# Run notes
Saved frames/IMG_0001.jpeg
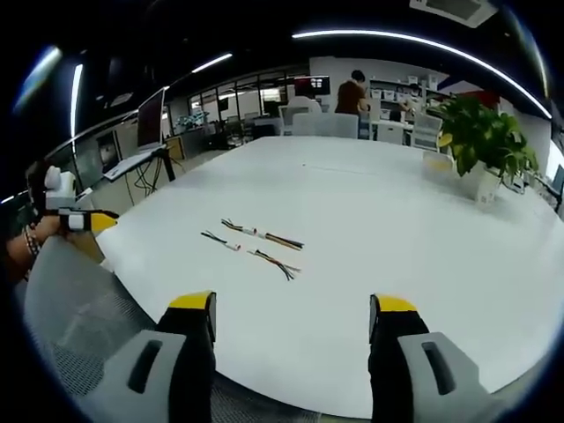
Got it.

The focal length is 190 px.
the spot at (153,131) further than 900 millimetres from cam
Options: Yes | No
No
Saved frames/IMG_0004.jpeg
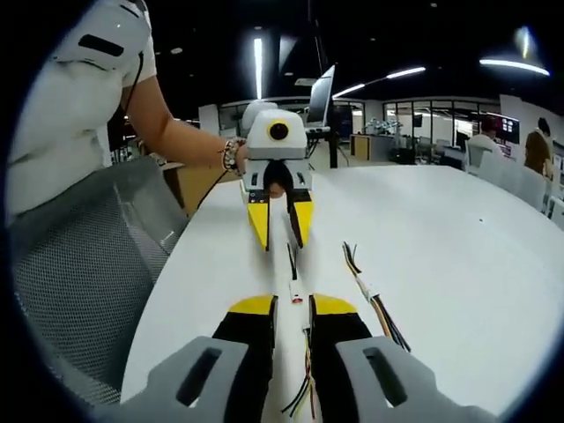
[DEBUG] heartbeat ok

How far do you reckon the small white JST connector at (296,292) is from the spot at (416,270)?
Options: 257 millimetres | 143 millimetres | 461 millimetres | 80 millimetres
143 millimetres
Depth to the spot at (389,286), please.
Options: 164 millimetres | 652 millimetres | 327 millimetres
164 millimetres
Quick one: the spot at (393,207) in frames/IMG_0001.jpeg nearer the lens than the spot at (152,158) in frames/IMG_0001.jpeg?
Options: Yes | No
Yes
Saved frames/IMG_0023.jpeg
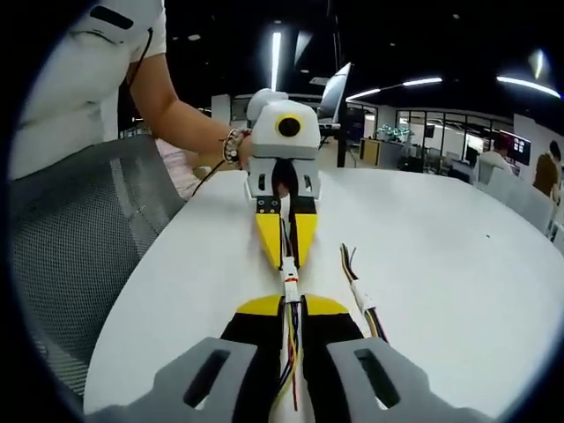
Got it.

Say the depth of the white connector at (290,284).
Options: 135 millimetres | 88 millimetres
135 millimetres
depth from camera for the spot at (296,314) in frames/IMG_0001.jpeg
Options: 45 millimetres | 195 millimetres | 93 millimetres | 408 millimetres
195 millimetres
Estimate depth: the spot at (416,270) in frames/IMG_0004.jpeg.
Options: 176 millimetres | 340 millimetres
176 millimetres
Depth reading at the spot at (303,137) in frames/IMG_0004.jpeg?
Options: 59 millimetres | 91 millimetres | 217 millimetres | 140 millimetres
217 millimetres
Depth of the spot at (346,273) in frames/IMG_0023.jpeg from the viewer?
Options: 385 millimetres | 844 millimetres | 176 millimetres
176 millimetres
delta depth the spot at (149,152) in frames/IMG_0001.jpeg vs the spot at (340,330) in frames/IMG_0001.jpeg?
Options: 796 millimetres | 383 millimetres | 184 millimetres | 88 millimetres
383 millimetres
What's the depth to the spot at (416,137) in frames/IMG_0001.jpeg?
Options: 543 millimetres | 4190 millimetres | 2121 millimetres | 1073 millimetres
2121 millimetres
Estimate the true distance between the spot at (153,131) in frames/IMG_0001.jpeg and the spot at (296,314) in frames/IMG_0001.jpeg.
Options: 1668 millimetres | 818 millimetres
818 millimetres
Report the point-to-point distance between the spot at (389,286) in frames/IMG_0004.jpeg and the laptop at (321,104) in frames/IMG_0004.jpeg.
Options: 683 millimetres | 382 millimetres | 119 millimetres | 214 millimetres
683 millimetres
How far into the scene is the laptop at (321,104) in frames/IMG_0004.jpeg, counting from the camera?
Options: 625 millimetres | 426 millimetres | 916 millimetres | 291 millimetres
625 millimetres
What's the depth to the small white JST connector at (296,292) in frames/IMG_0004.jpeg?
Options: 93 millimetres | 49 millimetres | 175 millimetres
175 millimetres
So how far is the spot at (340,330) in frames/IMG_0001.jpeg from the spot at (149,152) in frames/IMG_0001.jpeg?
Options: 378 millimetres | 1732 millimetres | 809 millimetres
809 millimetres
